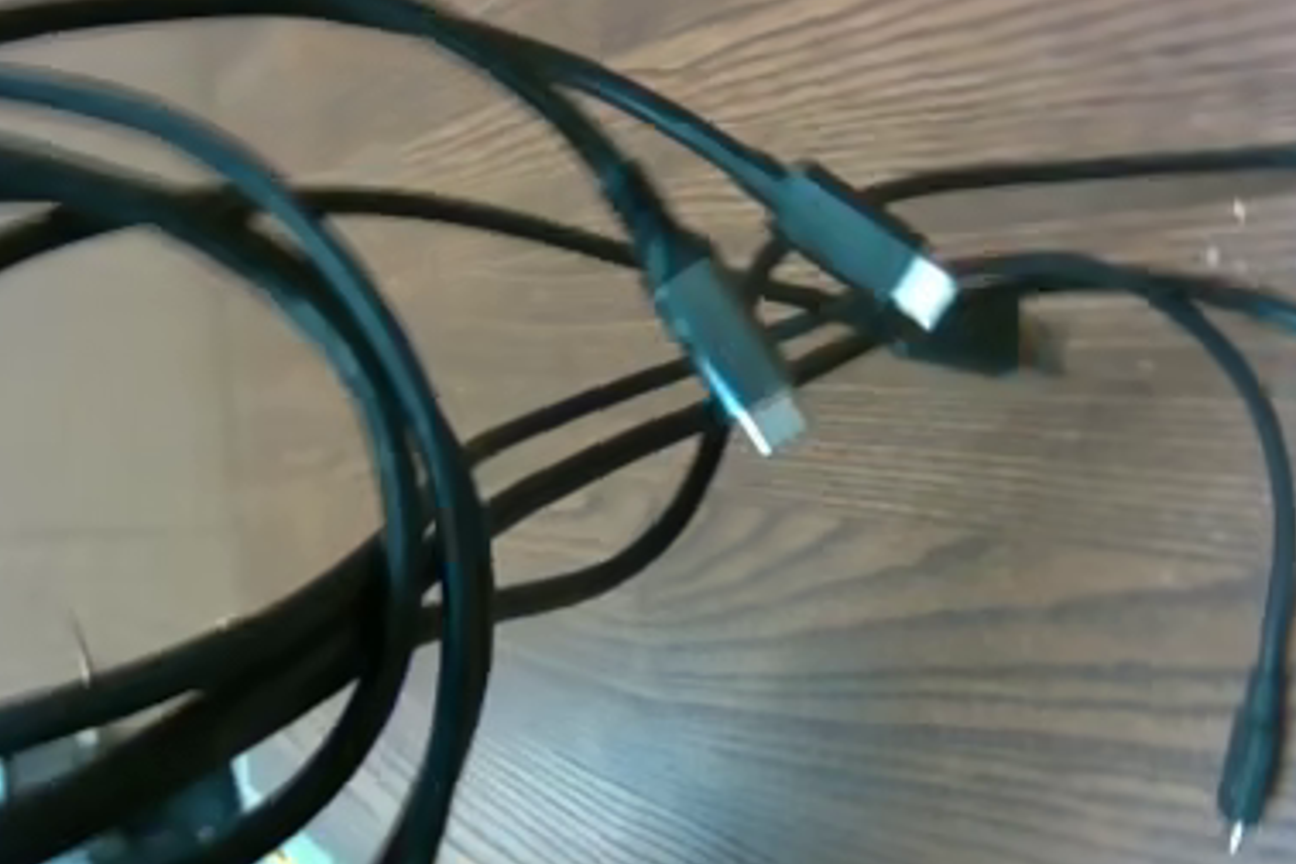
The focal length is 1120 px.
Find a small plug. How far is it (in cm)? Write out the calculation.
Location: (1260, 718)
Opposite edges: (1234, 853), (1270, 671)
Apparent span = sqrt((1270 - 1234)**2 + (853 - 671)**2) = 186 px
Physical span ~ 4.4 cm
Distance = focal length * physical span / apparent span = 1120 * 4.4 / 186 = 26.5 cm
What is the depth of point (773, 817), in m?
0.385
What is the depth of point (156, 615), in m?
0.821
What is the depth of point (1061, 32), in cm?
27.1
